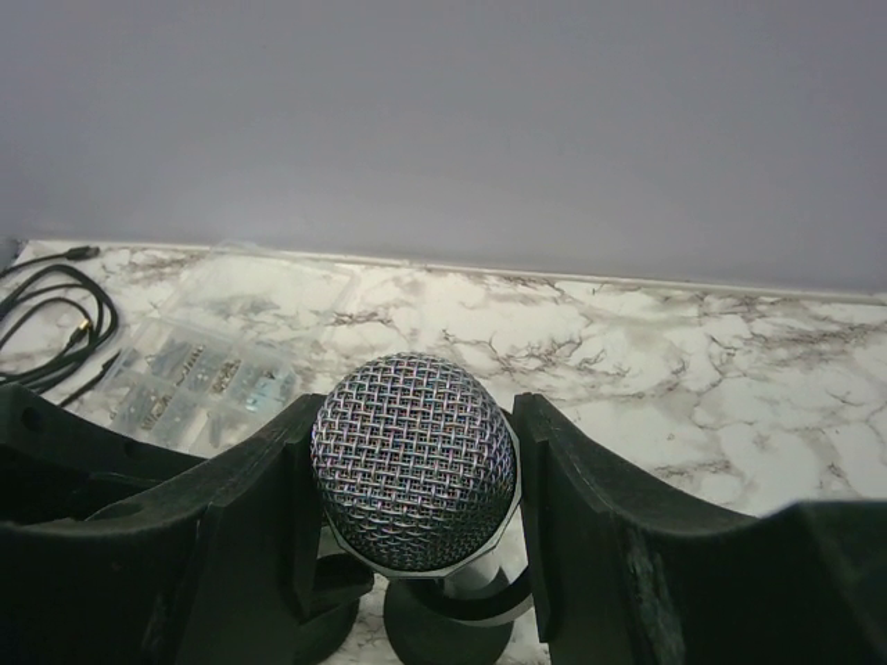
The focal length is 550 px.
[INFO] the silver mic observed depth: 4 inches
